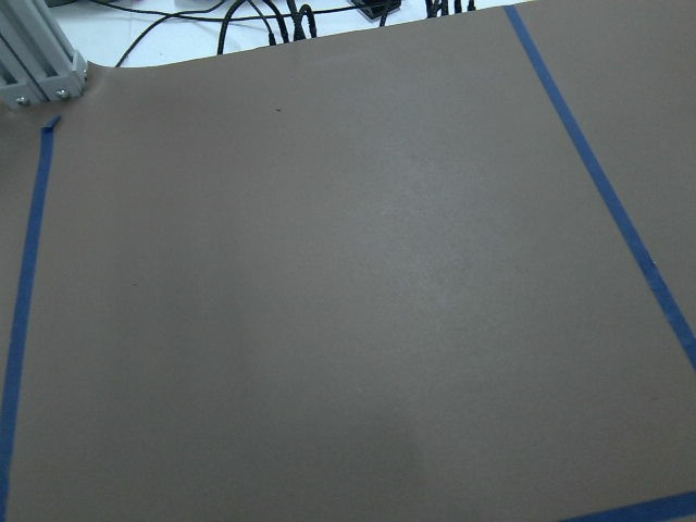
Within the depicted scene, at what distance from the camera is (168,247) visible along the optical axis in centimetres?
34.6

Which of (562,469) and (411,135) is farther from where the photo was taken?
(411,135)

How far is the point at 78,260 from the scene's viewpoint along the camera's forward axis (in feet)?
1.132

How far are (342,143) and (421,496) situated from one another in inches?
9.77

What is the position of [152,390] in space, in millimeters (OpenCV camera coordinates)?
(-116, 78, 296)

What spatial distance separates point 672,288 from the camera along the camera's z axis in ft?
1.008

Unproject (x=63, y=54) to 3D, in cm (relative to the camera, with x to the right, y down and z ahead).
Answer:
(-22.2, -15.9, 38.9)

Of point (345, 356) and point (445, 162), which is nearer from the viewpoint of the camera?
point (345, 356)

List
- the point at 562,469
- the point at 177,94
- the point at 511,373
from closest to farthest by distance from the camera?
the point at 562,469 < the point at 511,373 < the point at 177,94

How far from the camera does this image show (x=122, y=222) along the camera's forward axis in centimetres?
35.9

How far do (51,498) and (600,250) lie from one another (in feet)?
1.158

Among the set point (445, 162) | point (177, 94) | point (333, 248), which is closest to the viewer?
point (333, 248)

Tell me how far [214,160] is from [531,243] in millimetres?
237

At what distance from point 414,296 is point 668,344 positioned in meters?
0.148

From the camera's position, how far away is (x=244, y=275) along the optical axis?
0.331 metres

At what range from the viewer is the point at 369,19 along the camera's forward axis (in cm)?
61.3

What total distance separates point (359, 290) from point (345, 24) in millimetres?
423

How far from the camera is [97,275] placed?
13.30 inches

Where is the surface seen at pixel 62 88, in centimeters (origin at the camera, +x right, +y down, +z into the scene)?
(-23.2, -13.8, 40.6)

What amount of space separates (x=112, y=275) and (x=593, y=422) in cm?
30.8

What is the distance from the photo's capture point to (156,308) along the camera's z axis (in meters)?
0.323

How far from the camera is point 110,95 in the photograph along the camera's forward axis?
0.421 meters

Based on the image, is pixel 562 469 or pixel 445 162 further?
pixel 445 162
